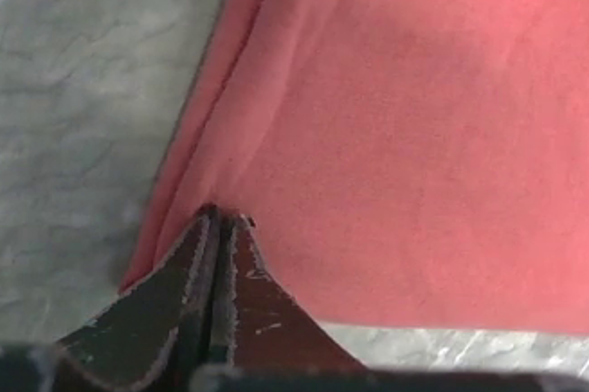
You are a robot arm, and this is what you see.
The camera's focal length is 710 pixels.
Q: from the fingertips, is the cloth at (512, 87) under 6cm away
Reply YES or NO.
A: NO.
